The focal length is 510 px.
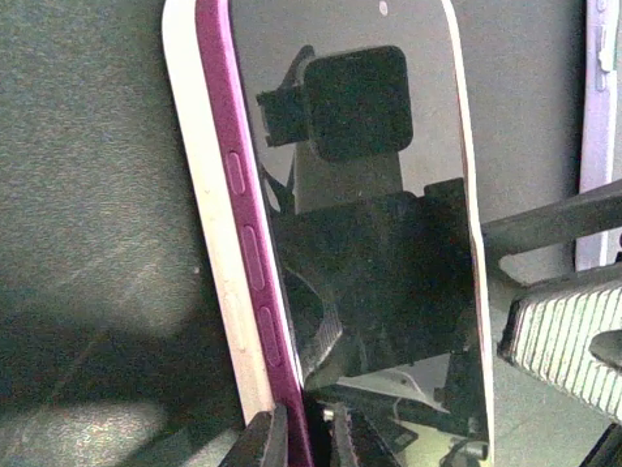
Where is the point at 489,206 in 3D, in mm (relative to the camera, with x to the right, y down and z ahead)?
(57, -8, 166)

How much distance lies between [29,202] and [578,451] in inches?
9.81

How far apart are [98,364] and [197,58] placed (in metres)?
0.053

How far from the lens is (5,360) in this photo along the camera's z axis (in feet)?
0.243

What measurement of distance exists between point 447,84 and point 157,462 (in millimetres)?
101

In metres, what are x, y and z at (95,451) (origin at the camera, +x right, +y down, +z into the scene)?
(-0.036, 0.037, 0.083)

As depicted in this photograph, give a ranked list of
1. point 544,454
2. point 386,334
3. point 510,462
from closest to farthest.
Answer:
point 386,334 < point 510,462 < point 544,454

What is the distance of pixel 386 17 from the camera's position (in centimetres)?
10.4

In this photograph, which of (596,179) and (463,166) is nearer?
(463,166)

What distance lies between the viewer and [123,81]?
8.5cm

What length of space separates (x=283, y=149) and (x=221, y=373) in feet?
0.148

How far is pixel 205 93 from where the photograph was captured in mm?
84

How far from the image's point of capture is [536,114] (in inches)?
7.30

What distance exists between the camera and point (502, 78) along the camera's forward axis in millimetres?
169

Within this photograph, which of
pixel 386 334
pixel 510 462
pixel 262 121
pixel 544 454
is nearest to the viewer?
pixel 262 121

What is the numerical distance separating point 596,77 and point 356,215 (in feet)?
0.520

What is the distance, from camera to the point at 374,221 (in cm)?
10.3

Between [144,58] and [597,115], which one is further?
[597,115]

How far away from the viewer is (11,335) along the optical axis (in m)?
0.074

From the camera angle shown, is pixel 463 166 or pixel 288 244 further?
pixel 463 166

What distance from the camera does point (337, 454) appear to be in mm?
75

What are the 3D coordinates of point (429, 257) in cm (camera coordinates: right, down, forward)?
(2.7, 0.6, 11.6)
